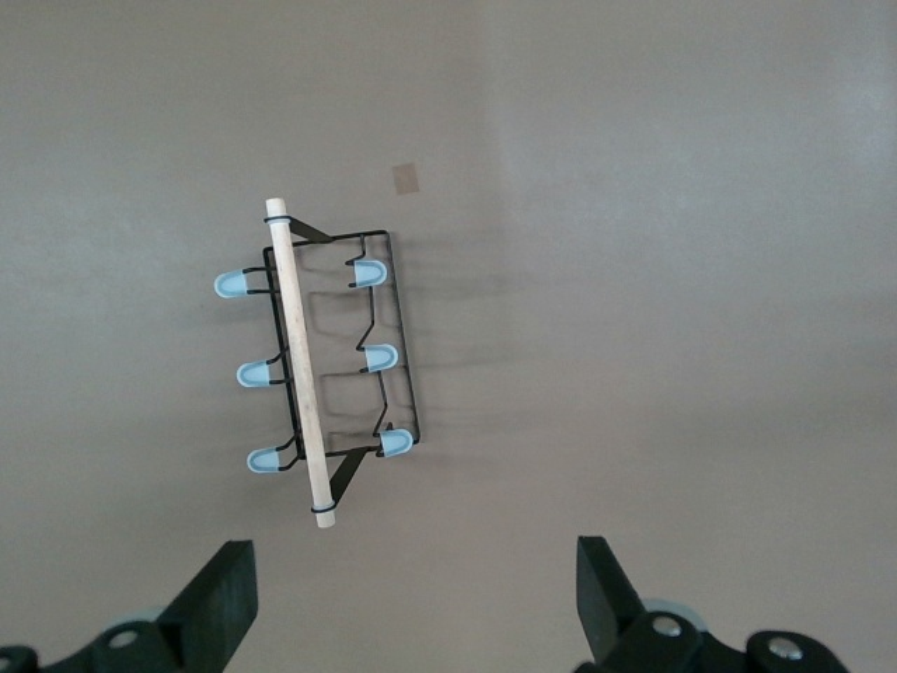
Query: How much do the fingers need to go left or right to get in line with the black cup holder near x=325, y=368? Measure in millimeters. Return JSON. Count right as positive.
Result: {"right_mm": -125}
